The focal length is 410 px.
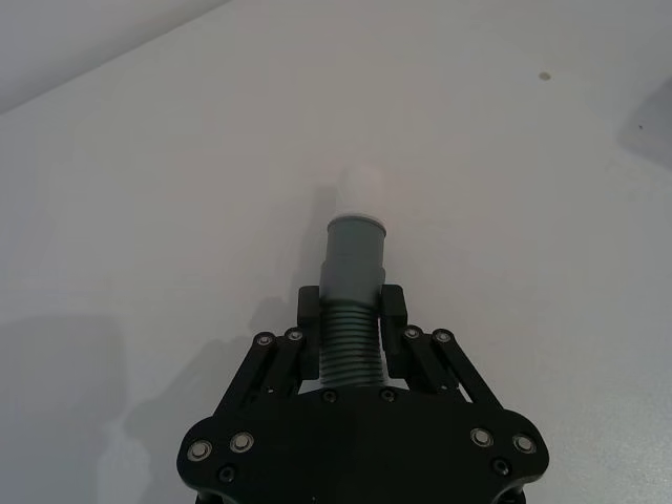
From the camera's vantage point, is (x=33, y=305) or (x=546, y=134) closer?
(x=33, y=305)

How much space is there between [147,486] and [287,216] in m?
0.117

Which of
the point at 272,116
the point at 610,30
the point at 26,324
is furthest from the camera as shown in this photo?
the point at 610,30

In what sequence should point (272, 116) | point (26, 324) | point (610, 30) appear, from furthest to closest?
point (610, 30) > point (272, 116) > point (26, 324)

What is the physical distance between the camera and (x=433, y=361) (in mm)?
125

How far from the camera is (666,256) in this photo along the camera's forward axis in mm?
194

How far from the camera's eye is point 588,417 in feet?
0.528

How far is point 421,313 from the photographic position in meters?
0.174

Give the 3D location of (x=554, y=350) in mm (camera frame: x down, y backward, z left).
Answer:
(40, -171, -92)

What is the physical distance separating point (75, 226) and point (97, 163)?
0.035 metres

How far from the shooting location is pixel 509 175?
207 millimetres

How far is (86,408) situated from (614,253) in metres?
0.235

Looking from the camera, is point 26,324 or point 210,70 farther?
point 210,70

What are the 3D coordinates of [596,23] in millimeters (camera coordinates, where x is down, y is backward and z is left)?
(-148, -263, -168)

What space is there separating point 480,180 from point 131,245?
166 mm

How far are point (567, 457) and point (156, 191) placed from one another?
205 mm

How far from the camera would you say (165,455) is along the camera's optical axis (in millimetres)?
147

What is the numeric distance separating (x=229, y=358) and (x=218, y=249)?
4.8cm

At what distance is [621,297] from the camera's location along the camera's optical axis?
184 mm

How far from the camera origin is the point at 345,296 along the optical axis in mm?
153

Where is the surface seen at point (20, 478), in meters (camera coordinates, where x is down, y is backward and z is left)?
(0.078, -0.142, 0.109)

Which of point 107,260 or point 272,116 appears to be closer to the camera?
point 107,260

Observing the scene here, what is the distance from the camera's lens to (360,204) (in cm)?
18.1
